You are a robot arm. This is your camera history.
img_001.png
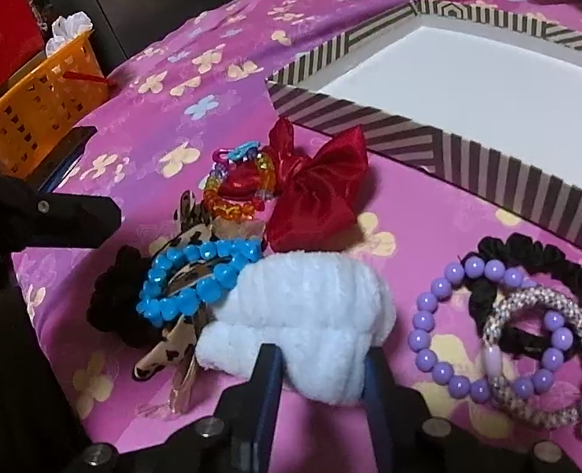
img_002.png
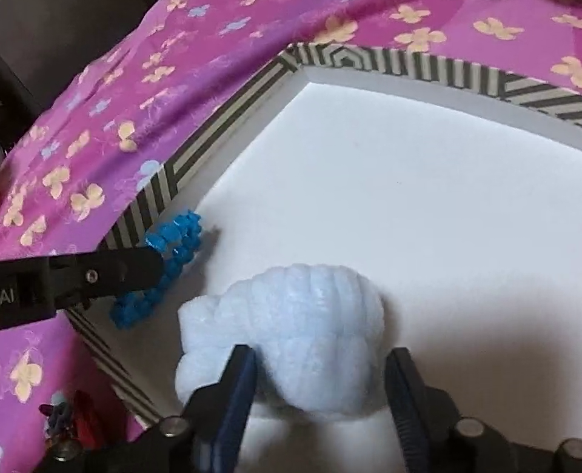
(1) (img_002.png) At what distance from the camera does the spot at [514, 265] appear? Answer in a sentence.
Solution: From where the picture was taken, the spot at [514, 265] is about 13.8 cm away.
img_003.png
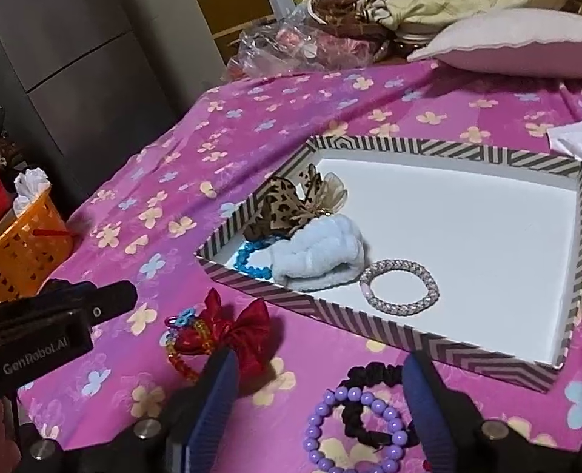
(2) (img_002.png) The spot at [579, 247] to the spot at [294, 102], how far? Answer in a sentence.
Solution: The direct distance between the spot at [579, 247] and the spot at [294, 102] works out to 20.3 cm.
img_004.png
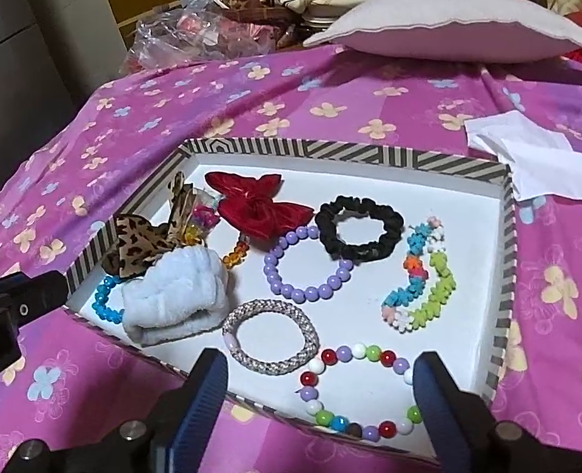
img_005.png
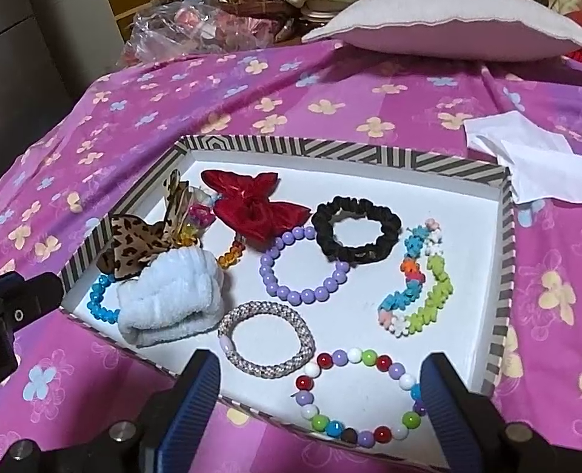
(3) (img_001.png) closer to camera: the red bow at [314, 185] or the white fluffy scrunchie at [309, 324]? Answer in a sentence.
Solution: Of the red bow at [314, 185] and the white fluffy scrunchie at [309, 324], the camera is closer to the white fluffy scrunchie.
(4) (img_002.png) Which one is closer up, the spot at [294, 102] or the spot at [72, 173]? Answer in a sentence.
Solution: Of the spot at [294, 102] and the spot at [72, 173], the shallower in depth is the spot at [294, 102].
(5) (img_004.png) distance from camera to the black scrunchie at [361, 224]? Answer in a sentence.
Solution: Relative to the camera, the black scrunchie at [361, 224] sits at a depth of 29.1 cm.
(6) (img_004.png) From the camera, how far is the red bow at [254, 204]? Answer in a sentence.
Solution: The red bow at [254, 204] is at a depth of 30.7 cm.
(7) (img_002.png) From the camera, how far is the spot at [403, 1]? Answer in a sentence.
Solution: The range from the camera to the spot at [403, 1] is 30.7 cm.
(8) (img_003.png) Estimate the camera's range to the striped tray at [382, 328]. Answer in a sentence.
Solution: From the lens, the striped tray at [382, 328] is about 23.7 cm away.
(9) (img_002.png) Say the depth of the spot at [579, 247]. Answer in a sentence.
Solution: The camera is separated from the spot at [579, 247] by 12.9 cm.
